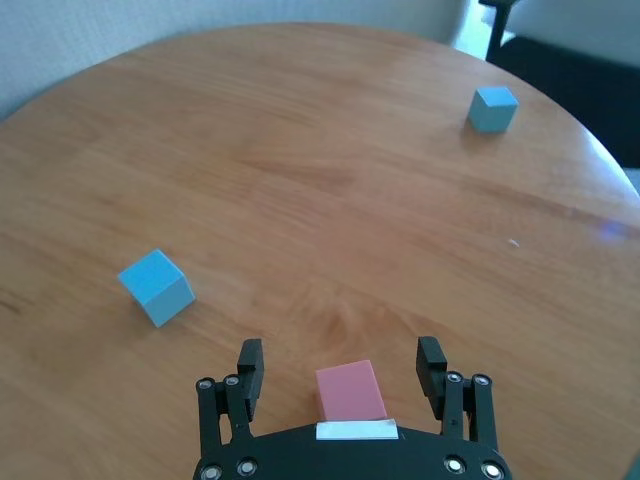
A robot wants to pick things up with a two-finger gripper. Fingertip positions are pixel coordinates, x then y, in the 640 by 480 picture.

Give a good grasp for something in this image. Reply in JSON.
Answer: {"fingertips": [[475, 129], [514, 122]]}

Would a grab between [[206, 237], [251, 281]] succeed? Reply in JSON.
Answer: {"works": false, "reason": "misses"}

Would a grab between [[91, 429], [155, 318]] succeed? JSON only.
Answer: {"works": false, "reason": "finger_hits_object"}

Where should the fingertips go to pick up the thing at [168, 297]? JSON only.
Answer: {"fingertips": [[131, 341], [174, 253]]}

